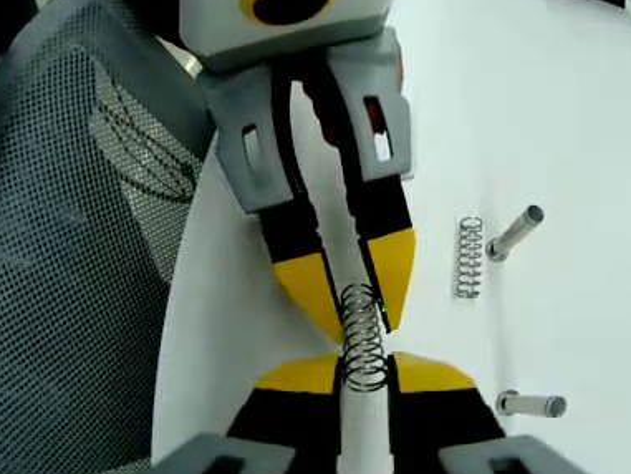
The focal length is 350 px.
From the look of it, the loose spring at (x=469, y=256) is 0.212 m from the camera.
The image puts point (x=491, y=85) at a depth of 0.268 m.
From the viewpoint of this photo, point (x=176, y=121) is 0.255 m away.
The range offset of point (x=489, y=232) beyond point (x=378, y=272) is 0.078 m.
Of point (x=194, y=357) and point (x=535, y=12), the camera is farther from point (x=535, y=12).
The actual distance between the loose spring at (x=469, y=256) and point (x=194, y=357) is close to 0.188 m.
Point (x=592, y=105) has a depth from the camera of 0.254 m.
